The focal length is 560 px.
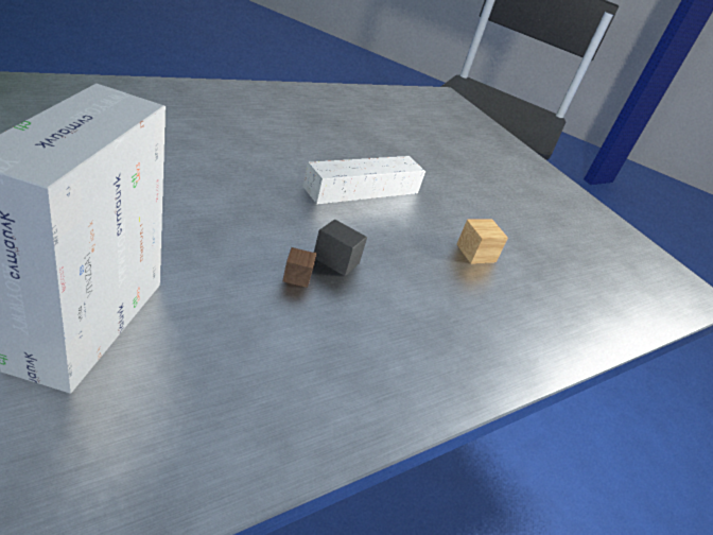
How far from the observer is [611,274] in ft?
2.770

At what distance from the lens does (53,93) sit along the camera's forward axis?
2.834 feet

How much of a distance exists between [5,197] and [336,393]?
0.316 metres

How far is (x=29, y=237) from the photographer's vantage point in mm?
390

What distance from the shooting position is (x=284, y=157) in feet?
2.894

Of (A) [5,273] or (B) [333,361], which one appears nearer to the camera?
(A) [5,273]

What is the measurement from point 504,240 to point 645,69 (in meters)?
2.133

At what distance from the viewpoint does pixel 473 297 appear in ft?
2.353

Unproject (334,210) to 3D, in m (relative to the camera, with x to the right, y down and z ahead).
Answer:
(-0.030, -0.080, 0.799)

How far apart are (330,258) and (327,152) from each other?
0.300 meters

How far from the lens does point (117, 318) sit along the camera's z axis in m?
0.528

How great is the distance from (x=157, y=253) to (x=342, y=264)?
0.212m

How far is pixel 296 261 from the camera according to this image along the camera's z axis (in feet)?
2.108

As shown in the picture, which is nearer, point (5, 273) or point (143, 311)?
point (5, 273)

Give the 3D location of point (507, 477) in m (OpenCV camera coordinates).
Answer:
(0.354, 0.491, 1.297)

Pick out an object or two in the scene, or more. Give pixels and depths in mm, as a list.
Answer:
- block (340,246): 672 mm
- cube (298,266): 641 mm
- box (67,229): 399 mm

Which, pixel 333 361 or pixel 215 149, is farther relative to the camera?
pixel 215 149

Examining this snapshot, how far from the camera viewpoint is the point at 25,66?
2282mm
